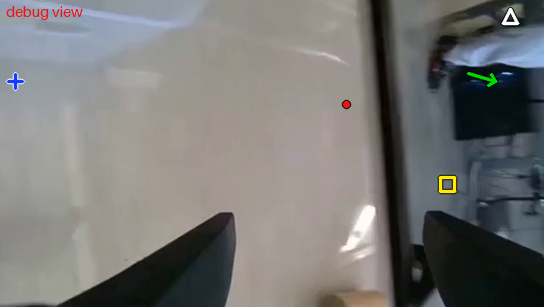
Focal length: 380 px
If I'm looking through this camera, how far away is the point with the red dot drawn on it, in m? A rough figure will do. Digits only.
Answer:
0.4
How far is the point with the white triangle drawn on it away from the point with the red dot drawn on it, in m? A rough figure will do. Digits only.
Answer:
2.9
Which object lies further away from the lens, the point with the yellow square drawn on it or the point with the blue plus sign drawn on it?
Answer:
point with the yellow square drawn on it
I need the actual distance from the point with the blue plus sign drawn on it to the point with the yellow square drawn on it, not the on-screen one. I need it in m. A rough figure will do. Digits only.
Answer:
2.7
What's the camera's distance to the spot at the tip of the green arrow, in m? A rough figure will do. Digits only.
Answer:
2.5
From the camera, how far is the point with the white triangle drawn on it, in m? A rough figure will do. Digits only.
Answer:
2.6
